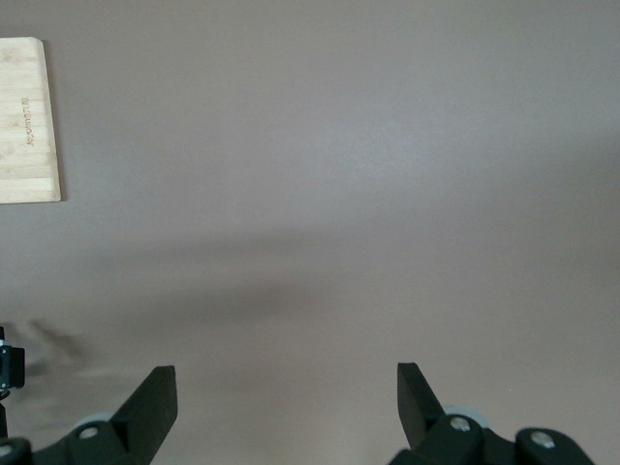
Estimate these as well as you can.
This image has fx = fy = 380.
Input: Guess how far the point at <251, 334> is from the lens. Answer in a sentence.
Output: The point at <251, 334> appears at a camera distance of 604 mm.
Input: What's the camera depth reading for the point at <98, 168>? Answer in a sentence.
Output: Relative to the camera, the point at <98, 168> sits at a depth of 575 mm.
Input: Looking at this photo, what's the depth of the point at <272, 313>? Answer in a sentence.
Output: From the viewpoint of this photo, the point at <272, 313> is 599 mm away.
